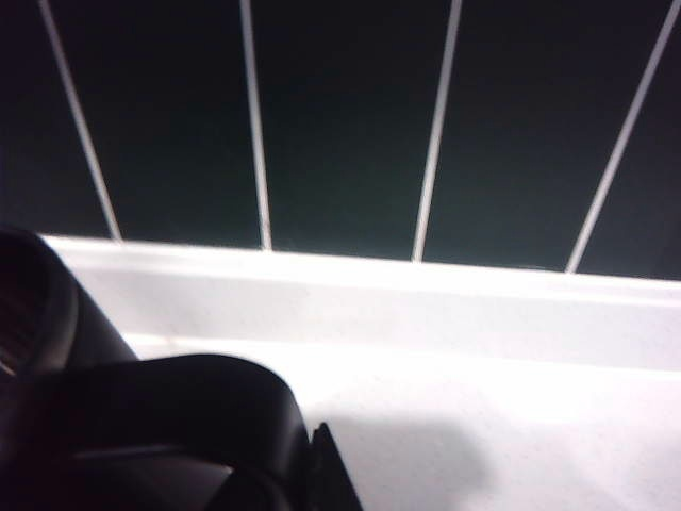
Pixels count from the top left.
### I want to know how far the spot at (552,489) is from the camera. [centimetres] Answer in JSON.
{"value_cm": 21.6}

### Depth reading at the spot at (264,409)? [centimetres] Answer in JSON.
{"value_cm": 8.1}

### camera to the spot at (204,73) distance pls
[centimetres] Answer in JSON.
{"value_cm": 19.3}

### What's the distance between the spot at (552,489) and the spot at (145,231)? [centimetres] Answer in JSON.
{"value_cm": 22.6}

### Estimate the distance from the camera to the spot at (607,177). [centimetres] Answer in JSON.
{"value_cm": 21.2}

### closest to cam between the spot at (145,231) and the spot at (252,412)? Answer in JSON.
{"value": "spot at (252,412)"}

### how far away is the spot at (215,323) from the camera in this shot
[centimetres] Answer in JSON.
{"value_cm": 26.4}

